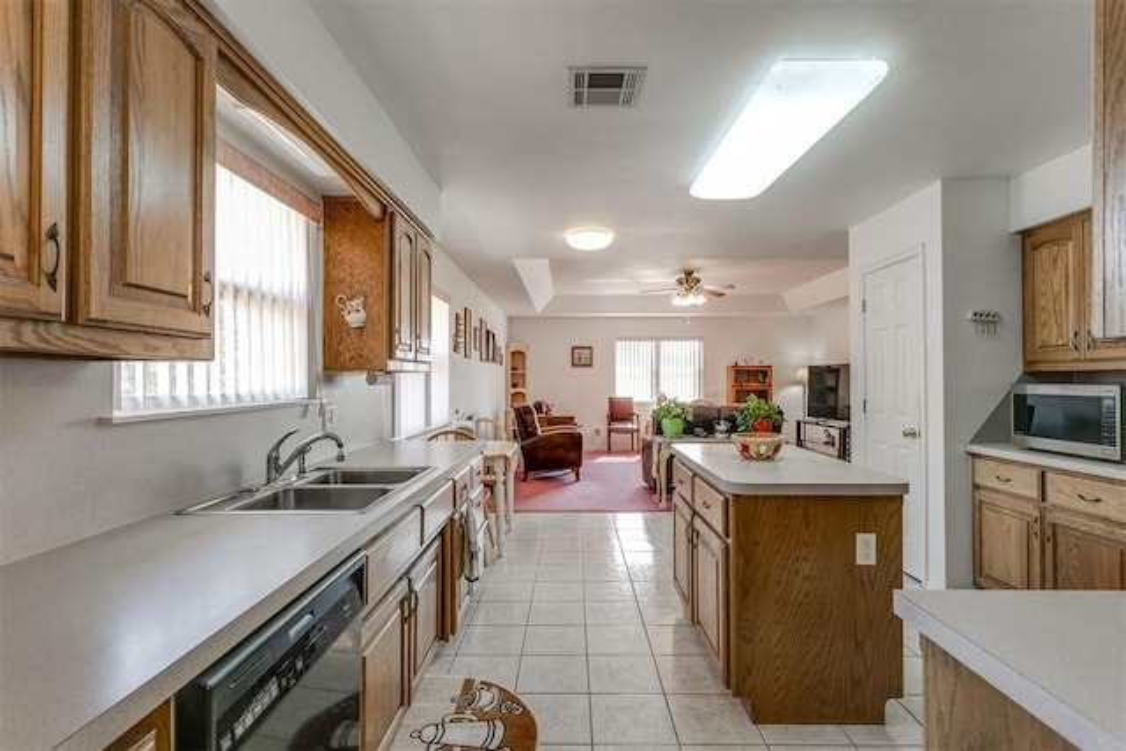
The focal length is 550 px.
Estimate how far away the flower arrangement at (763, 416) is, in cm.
301.0
